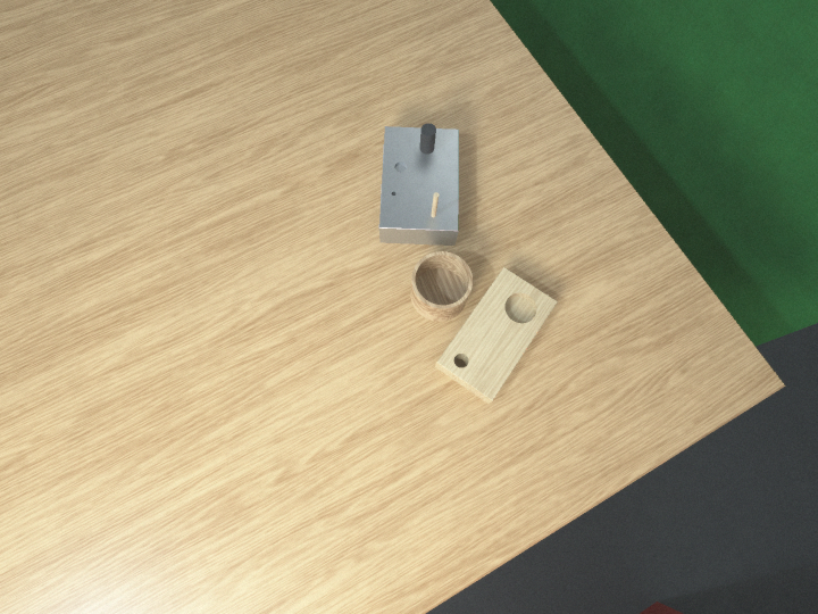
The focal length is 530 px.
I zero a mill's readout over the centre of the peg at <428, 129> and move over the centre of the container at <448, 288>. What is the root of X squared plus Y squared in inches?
5.2
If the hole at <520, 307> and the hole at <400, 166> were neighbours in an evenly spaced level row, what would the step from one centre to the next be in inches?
6.6
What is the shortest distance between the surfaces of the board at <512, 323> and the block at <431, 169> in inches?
2.0
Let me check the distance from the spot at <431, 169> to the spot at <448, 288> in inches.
4.3
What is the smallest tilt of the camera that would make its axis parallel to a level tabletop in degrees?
72
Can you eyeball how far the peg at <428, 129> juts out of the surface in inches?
1.1
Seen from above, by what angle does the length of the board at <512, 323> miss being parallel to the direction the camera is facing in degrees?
32
